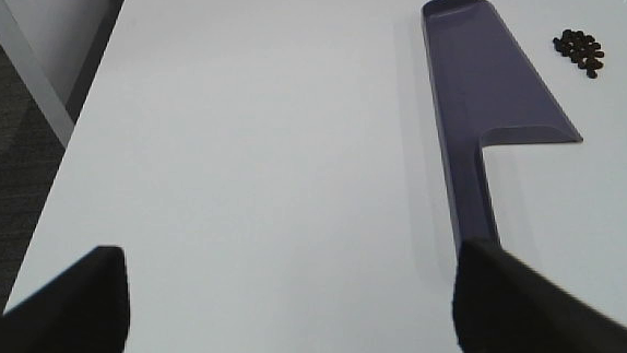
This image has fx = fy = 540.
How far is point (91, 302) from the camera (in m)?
0.10
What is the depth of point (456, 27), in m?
0.57
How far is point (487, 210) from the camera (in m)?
0.41
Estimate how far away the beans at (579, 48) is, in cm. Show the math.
Real size ≈ 5.5 cm
Edges: (561, 33), (602, 67)
Apparent size = √((602 − 561)² + (67 − 33)²) = 53 px
Depth = focal length × real size / apparent size = 540 × 5.5 / 53 = 56.0 cm
